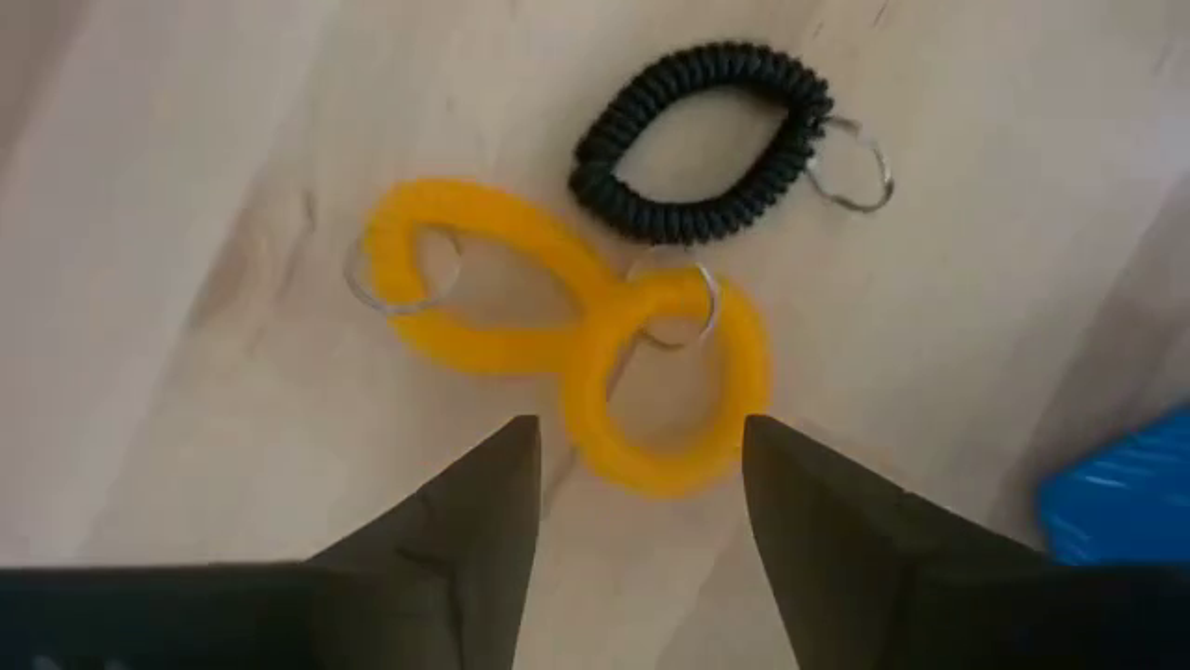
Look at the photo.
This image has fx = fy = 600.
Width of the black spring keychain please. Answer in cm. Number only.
4.1
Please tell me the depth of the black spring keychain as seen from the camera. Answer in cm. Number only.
14.3
